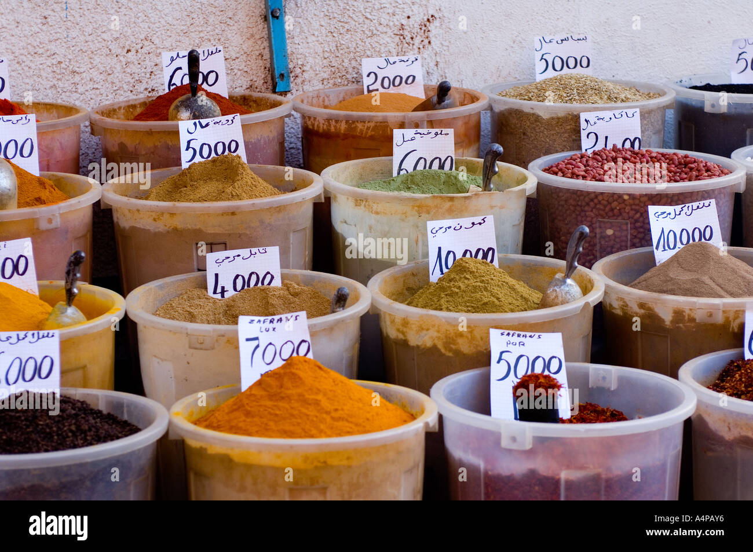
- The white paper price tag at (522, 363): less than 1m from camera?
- no
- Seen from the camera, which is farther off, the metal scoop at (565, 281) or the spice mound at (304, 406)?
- Of the metal scoop at (565, 281) and the spice mound at (304, 406), the one sitting further away is the metal scoop.
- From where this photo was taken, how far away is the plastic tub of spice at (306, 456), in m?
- Judging by eye, the plastic tub of spice at (306, 456) is 1.84m from the camera.
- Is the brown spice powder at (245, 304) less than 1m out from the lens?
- no
